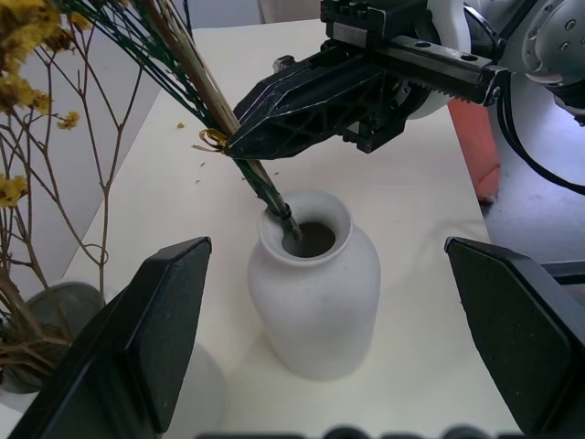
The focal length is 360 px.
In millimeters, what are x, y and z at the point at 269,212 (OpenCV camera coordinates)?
(-12, -4, 178)

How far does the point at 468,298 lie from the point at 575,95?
0.680ft

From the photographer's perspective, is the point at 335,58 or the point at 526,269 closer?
the point at 526,269

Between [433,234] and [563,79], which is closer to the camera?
[563,79]

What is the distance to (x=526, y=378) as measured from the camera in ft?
0.229

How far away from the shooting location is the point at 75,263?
1.092ft

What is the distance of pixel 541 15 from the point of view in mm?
195

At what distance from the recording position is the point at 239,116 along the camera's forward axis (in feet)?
0.413

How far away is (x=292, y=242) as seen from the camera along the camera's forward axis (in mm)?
187

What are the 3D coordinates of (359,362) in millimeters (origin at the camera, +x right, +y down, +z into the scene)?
(47, 101, 254)

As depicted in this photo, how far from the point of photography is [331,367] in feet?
0.777

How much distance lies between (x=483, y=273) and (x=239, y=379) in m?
0.228

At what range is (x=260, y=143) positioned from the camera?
0.126 m

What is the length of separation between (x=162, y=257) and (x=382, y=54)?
0.381ft

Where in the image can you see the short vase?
[315, 293]

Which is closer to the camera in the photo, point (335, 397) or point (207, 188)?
point (335, 397)

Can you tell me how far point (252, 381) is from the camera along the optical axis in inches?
10.44

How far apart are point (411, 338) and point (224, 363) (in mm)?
144
